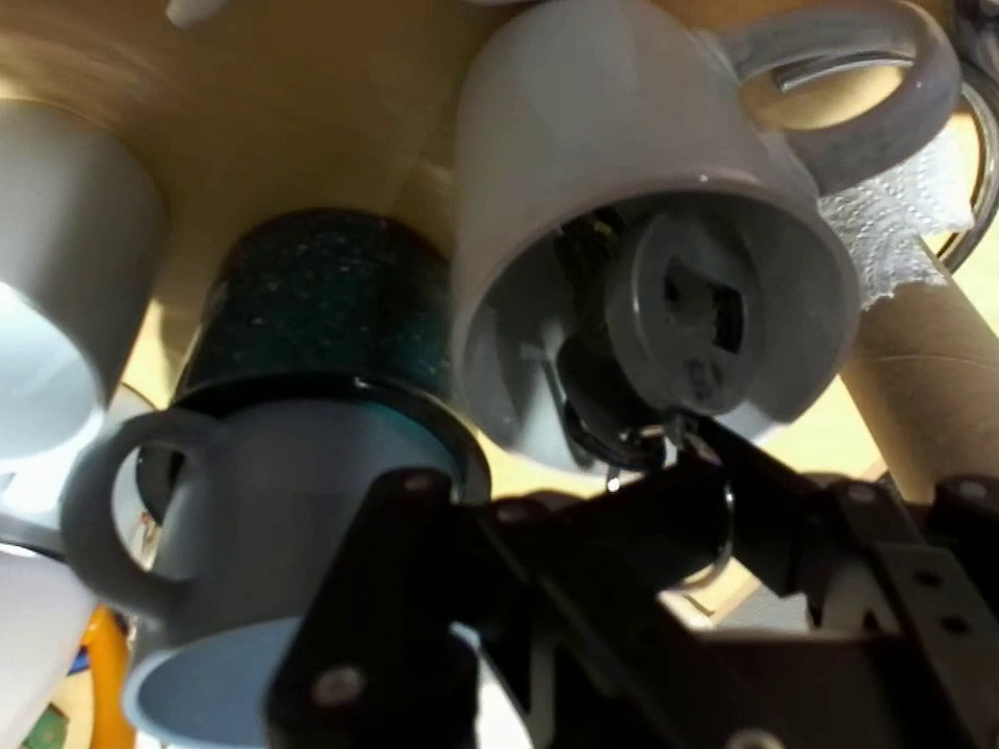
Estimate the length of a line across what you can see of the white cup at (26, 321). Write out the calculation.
Physical span ≈ 10.6 cm
Opposite edges: (26, 102), (26, 461)
Apparent span = 461 - 102 = 359 px
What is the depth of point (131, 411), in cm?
30.3
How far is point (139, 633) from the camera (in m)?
0.173
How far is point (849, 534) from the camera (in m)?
0.111
